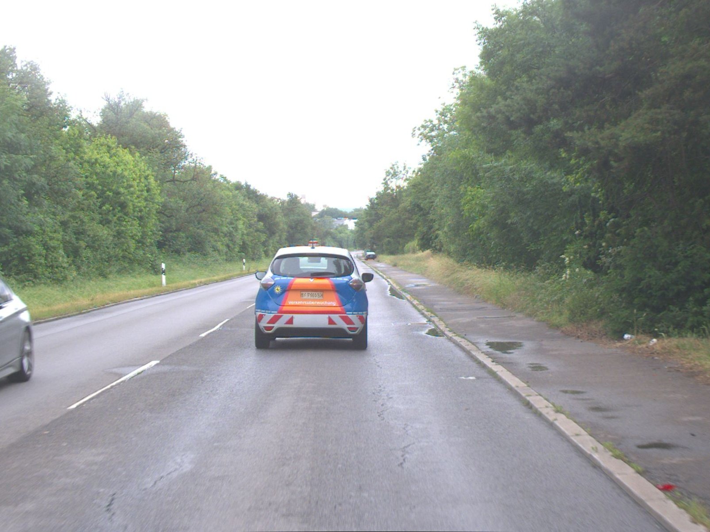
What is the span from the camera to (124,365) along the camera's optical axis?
65.9 feet

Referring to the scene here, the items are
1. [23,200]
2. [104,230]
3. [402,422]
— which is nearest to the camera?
[402,422]

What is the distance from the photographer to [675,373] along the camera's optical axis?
1666cm

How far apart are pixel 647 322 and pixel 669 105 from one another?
3.08 metres

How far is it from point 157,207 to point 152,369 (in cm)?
5879

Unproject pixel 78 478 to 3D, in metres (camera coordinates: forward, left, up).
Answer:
(10.10, 1.83, -1.40)

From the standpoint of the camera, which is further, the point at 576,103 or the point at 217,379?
the point at 576,103

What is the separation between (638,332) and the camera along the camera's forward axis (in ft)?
71.5

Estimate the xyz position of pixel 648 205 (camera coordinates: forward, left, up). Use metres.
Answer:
(23.46, -4.54, 0.92)

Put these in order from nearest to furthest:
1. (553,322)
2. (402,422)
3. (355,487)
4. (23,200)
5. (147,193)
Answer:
(355,487) < (402,422) < (553,322) < (23,200) < (147,193)

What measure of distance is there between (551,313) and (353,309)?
846 cm

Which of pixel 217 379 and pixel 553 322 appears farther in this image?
pixel 553 322

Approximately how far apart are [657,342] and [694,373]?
4.30 metres

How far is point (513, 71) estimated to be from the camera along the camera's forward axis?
34430 millimetres

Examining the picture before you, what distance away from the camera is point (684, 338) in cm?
2092

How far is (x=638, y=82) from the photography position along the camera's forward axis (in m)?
22.2

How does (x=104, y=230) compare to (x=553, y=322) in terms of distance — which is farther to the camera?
(x=104, y=230)

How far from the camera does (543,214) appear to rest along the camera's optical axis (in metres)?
32.3

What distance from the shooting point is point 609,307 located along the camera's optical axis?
905 inches

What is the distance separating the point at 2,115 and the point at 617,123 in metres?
34.6

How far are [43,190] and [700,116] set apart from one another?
3686cm

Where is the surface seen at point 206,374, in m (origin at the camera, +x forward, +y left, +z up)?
(18.30, 1.79, -1.29)

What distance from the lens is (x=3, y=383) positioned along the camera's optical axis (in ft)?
52.5
